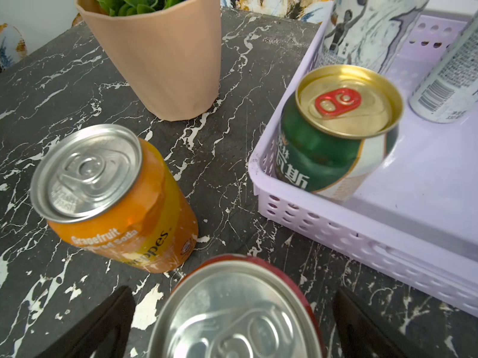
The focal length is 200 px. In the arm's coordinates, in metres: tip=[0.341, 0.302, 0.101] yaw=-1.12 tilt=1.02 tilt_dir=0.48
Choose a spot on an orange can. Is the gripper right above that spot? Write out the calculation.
Orange can: pixel (117, 198)
Where the gripper would land: (240, 304)
Error right in the image ≈ -0.054 m
Error up in the image ≈ 0.035 m
Image right, in the arm's axes = (cos(yaw), sin(yaw)) = (cos(-1.12), sin(-1.12)) = (0.436, -0.900)
Image up, in the arm's axes = (-sin(yaw), cos(yaw)) = (0.900, 0.436)
Move = error right × image right + error up × image up = -0.054 × (0.436, -0.900) + 0.035 × (0.900, 0.436) = (0.008, 0.064) m
New position = tip + move = (0.341, 0.302) + (0.008, 0.064) = (0.349, 0.366) m
Length of the move = √(0.008² + 0.064²) = 0.064 m
Lined up (within 0.02 m)? 0.064 ≥ 0.02, so no
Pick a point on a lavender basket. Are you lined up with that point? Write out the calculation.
Lavender basket: pixel (439, 192)
Where the gripper would land: (240, 304)
Error right in the image ≈ 0.204 m
Error up in the image ≈ 0.093 m
Image right, in the arm's axes = (cos(yaw), sin(yaw)) = (cos(-1.12), sin(-1.12)) = (0.436, -0.900)
Image up, in the arm's axes = (-sin(yaw), cos(yaw)) = (0.900, 0.436)
Move = error right × image right + error up × image up = 0.204 × (0.436, -0.900) + 0.093 × (0.900, 0.436) = (0.173, -0.143) m
New position = tip + move = (0.341, 0.302) + (0.173, -0.143) = (0.514, 0.159) m
Length of the move = √(0.173² + (-0.143)²) = 0.224 m
Lined up (within 0.02 m)? 0.224 ≥ 0.02, so no
